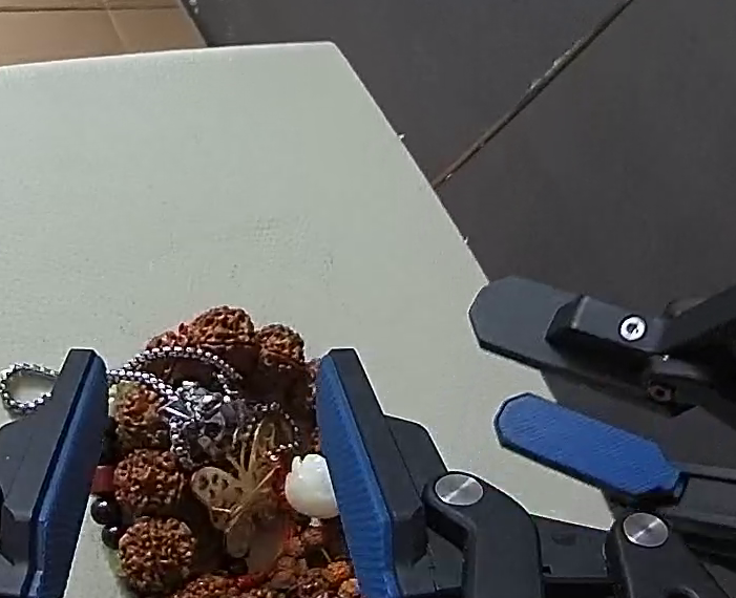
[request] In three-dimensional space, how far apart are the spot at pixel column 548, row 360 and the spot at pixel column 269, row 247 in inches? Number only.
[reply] 4.6
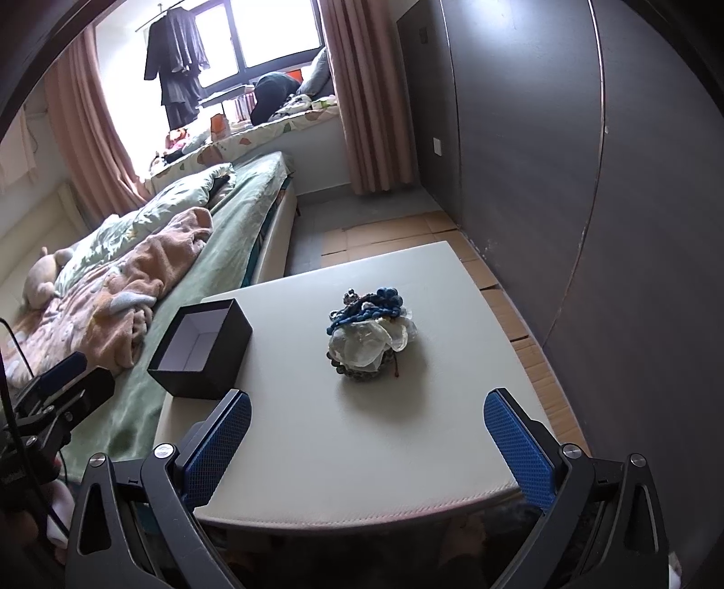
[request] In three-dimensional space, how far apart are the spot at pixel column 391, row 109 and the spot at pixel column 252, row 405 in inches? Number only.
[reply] 65.1
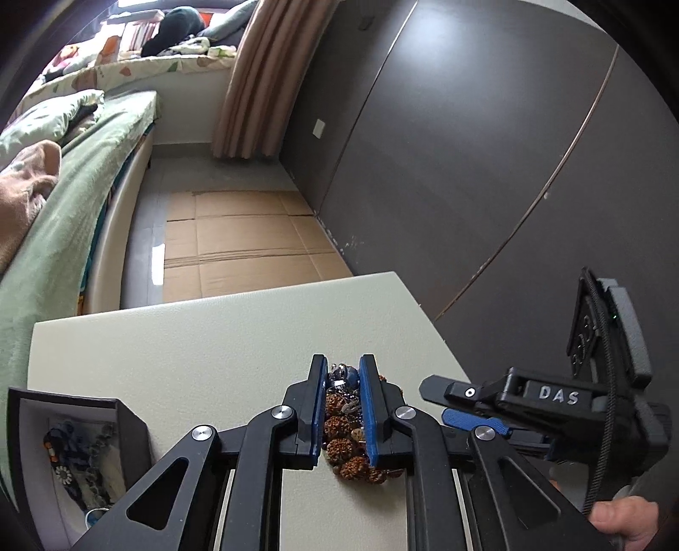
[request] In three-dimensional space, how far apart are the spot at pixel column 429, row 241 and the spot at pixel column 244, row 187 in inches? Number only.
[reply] 37.8
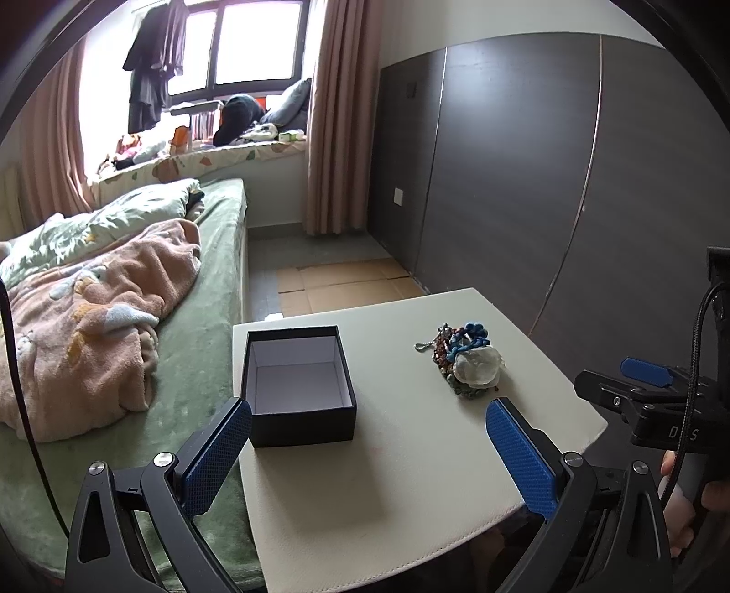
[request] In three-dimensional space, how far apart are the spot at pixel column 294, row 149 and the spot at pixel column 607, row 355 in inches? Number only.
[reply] 70.4
